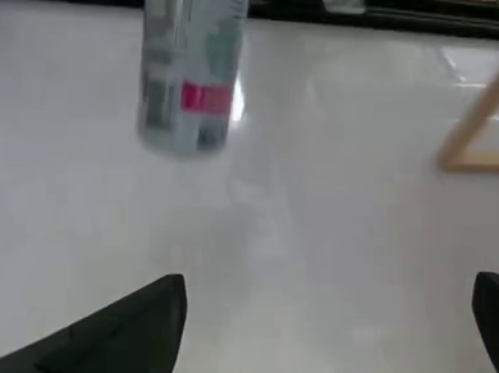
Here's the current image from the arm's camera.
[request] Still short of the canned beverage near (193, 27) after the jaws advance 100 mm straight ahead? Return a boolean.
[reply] True
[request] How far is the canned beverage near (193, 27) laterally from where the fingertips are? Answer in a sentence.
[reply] The left/right displacement of the canned beverage near (193, 27) relative to the tool tip is 6.3 cm left.
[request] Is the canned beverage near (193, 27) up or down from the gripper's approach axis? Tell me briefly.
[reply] You'd move up.
